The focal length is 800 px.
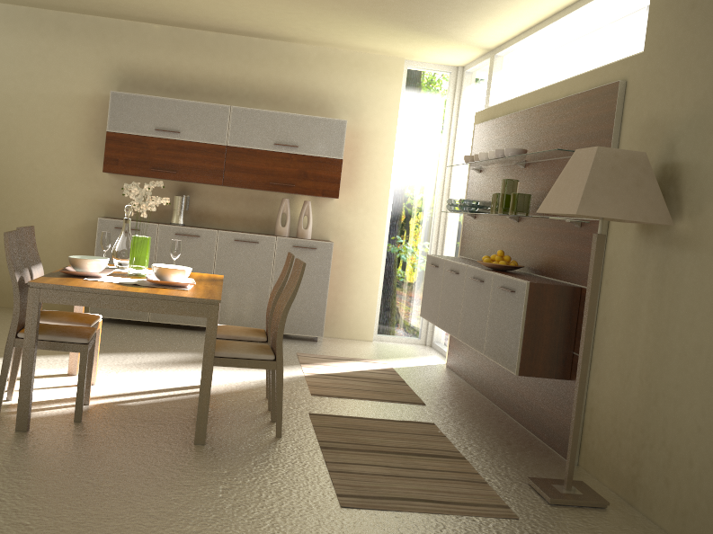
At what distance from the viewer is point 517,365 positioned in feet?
15.9

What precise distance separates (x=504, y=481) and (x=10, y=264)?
292 centimetres

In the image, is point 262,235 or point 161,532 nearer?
point 161,532

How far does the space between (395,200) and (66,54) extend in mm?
3646

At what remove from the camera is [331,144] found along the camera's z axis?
789 cm

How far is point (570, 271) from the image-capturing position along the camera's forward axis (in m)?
5.04

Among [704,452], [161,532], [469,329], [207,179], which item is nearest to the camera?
[161,532]

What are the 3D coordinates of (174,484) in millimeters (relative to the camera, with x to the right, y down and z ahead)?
(-836, 999, 3662)

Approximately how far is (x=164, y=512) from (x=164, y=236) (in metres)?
4.72

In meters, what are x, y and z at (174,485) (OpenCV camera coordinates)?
(-0.83, 1.00, 3.65)

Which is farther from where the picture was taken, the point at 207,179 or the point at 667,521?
the point at 207,179

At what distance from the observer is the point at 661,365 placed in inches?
158

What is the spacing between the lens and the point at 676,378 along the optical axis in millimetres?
3870

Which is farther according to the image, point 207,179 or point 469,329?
point 207,179

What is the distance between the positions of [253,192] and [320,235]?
0.82 meters

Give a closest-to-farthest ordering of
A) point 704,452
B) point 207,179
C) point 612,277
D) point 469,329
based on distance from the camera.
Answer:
point 704,452
point 612,277
point 469,329
point 207,179

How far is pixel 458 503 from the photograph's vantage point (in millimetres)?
3868

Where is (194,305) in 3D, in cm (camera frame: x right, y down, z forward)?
(-86, 20, 422)

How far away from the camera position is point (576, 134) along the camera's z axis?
16.9 feet

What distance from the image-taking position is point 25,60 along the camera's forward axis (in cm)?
770

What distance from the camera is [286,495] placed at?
3.69 meters

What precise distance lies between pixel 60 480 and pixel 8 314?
4.53 meters

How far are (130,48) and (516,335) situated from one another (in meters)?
5.09
